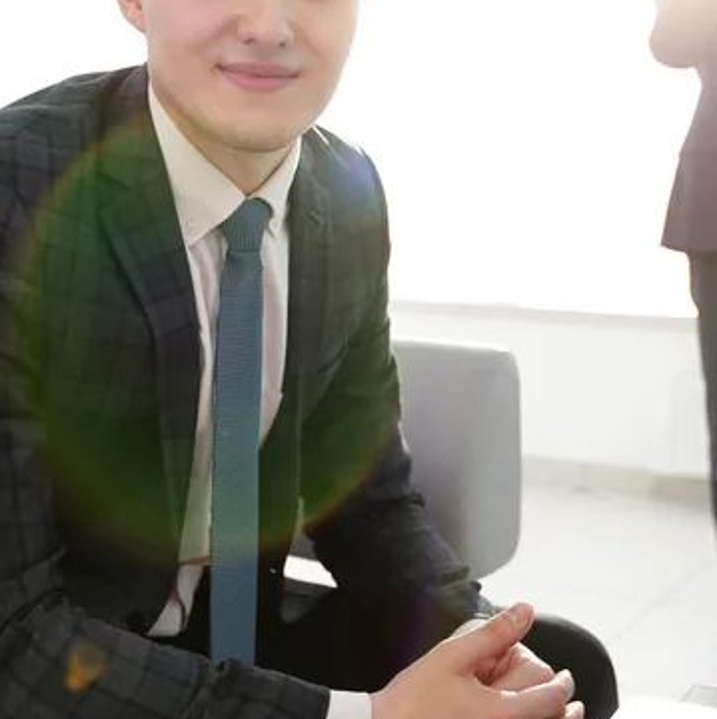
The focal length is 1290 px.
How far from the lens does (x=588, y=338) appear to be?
4789 millimetres

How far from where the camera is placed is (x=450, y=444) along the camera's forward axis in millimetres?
1495

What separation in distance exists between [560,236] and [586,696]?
369cm

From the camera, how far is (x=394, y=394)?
1377 millimetres

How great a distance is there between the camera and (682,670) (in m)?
2.85

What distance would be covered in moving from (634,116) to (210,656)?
12.4ft

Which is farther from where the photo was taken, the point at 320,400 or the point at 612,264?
the point at 612,264

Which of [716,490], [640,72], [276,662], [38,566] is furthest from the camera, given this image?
[640,72]

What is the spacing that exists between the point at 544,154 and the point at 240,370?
12.6 feet

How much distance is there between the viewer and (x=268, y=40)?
3.67 ft

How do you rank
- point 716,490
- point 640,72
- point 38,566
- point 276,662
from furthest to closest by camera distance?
point 640,72 → point 716,490 → point 276,662 → point 38,566

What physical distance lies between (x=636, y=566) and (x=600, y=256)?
142cm

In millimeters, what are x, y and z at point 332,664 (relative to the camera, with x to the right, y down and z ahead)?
(-26, 310, 1321)

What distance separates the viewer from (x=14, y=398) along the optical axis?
1.03 m

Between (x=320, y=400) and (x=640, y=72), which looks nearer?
(x=320, y=400)

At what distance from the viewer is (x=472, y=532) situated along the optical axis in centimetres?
150

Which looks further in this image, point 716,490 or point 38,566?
point 716,490

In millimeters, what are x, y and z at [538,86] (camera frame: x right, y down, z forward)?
(675, -1025, 4798)

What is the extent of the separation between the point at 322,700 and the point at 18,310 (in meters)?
0.39

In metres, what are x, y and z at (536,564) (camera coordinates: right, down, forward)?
(0.52, 0.60, 3.76)

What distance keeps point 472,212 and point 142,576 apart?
400 centimetres

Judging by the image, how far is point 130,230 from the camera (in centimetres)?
109

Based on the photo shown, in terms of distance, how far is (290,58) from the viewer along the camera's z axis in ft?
3.74
